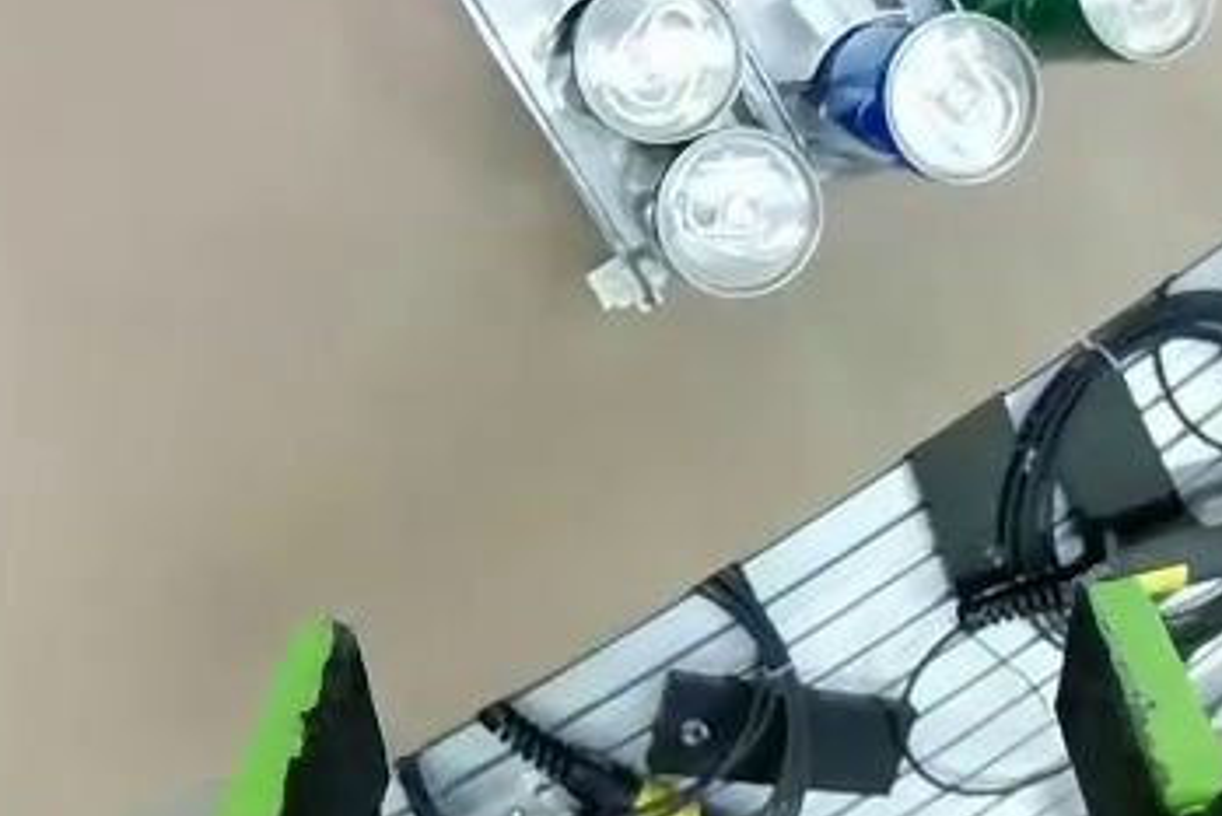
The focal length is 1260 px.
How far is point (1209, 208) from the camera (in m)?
0.546
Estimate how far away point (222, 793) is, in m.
0.534
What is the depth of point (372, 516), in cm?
52.0
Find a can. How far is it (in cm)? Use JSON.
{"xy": [940, 96], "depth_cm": 37.2}
